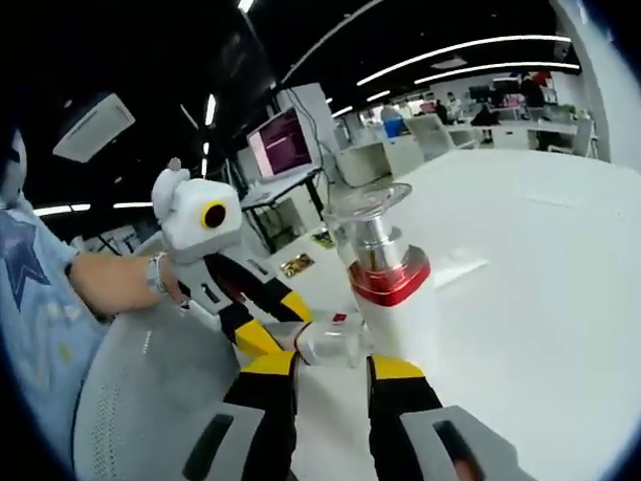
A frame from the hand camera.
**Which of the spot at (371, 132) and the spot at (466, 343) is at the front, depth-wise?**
the spot at (466, 343)

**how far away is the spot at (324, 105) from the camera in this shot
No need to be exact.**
399 centimetres

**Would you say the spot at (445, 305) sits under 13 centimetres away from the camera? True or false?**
false

